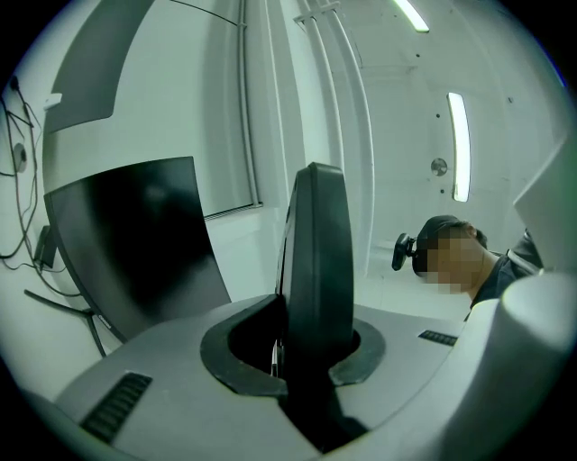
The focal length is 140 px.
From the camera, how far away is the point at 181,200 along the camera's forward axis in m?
0.29

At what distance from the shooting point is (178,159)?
0.26m

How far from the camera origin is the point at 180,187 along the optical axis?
0.28 metres
